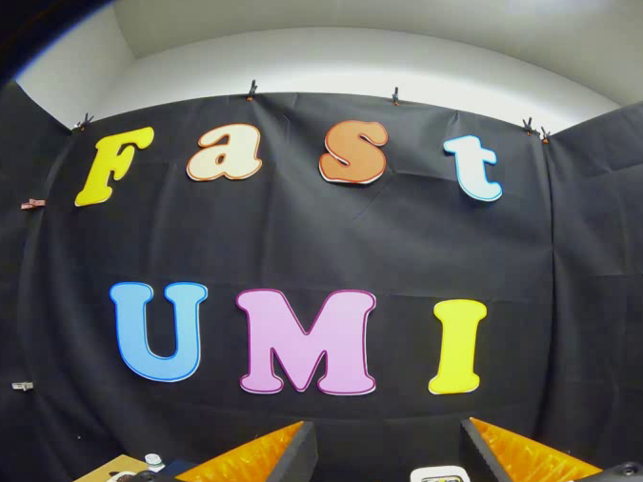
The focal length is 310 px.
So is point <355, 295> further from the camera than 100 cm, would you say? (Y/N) N
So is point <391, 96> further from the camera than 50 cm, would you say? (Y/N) Y
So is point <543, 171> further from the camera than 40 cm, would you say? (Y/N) Y
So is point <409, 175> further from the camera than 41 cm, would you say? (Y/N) Y
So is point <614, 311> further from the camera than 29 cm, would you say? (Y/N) Y
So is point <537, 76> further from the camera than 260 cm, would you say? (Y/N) N
